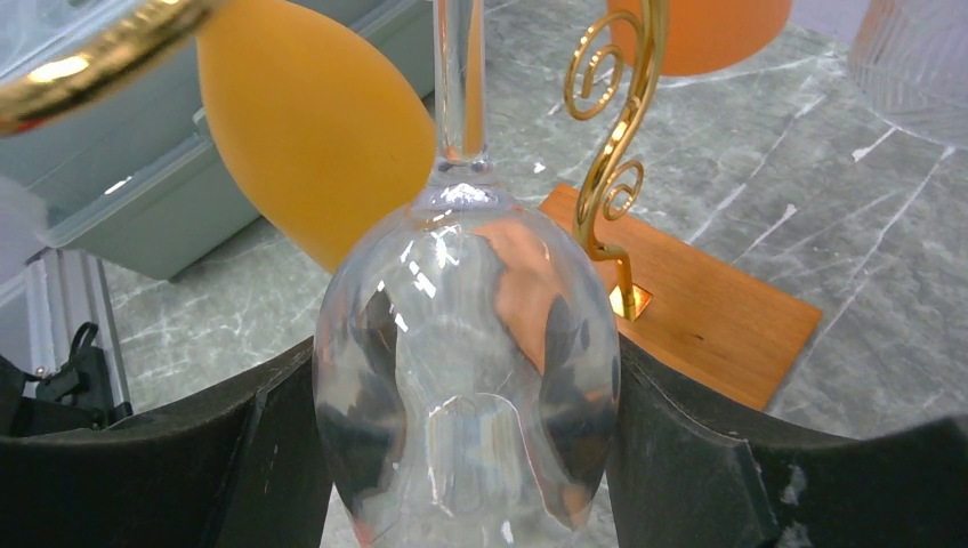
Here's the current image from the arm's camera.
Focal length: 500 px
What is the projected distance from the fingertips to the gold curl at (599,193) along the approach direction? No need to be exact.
~9cm
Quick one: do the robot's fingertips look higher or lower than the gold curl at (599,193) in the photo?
Lower
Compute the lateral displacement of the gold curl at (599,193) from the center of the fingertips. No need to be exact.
Right 5cm
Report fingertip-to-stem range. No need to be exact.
~7cm
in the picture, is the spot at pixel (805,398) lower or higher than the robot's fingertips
Lower
